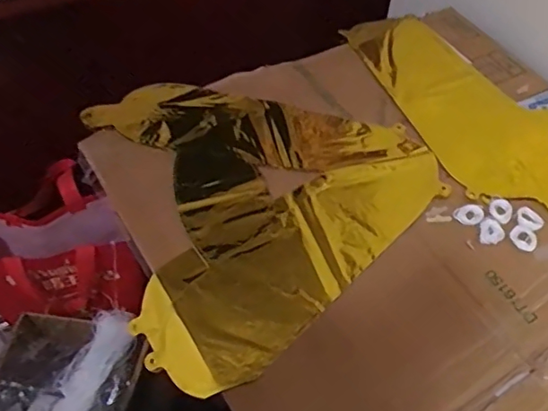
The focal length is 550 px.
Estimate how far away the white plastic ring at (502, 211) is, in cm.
58.7
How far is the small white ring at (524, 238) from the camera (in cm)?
56.8
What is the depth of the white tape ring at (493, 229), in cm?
56.8
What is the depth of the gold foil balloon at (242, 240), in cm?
59.3
